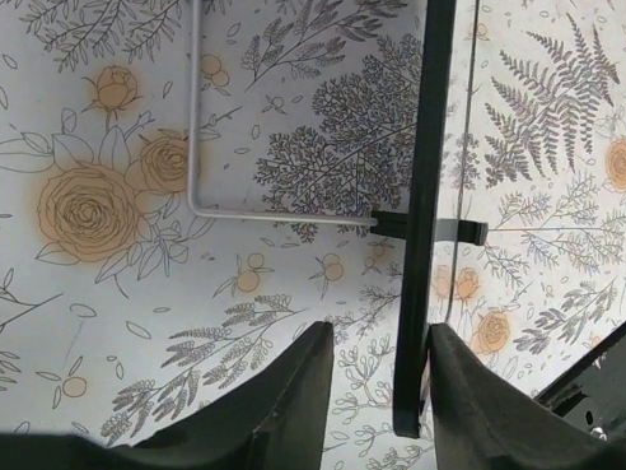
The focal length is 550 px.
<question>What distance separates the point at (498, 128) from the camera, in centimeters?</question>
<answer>34.5</answer>
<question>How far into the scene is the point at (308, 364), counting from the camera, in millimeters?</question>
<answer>110</answer>
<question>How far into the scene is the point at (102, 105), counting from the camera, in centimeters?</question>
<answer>25.9</answer>
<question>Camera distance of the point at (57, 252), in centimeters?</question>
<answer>25.2</answer>
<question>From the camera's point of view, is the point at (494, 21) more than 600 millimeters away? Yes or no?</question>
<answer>No</answer>
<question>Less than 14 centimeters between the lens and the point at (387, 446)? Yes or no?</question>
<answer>No</answer>
